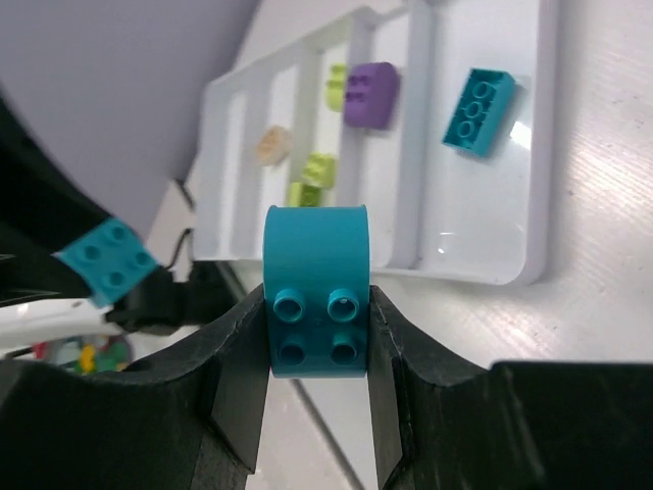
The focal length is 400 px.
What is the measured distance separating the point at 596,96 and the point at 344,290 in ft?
0.879

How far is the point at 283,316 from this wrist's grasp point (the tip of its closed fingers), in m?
0.035

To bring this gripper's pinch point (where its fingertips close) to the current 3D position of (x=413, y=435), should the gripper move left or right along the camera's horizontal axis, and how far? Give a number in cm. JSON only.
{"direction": "right", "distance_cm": 1.7}

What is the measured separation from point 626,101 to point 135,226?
78.3cm

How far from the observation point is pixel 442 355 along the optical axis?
82mm

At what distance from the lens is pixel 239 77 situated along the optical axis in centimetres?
57.8

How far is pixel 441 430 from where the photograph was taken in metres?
0.050

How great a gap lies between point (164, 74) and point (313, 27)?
283mm

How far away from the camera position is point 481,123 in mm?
316

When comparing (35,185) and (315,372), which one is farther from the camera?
(35,185)

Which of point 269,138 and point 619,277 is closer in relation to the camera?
point 619,277

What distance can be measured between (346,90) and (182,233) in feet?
1.460

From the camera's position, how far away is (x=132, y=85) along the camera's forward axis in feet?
2.073

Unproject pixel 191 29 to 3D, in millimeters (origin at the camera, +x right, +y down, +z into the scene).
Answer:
(-227, -340, 630)

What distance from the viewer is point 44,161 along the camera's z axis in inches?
7.90

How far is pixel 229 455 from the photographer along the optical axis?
8.5 centimetres

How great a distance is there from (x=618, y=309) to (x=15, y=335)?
0.572 meters

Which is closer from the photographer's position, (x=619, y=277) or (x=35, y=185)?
(x=35, y=185)

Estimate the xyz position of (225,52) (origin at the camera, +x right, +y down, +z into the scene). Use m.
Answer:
(-0.185, -0.325, 0.679)

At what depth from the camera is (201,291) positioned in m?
0.550

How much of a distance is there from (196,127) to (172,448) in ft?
2.450

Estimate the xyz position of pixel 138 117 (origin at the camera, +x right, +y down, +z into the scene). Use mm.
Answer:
(-328, -209, 666)

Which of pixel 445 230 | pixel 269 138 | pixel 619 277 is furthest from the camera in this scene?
pixel 269 138

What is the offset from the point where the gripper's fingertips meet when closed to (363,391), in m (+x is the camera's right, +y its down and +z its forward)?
(0.034, 0.128, 0.246)

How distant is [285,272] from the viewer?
11.7cm

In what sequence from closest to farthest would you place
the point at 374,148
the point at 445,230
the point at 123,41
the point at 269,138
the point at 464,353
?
the point at 464,353
the point at 445,230
the point at 374,148
the point at 269,138
the point at 123,41

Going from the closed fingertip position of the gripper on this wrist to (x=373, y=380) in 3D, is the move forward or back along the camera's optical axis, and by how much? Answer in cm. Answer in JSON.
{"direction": "back", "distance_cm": 4.2}
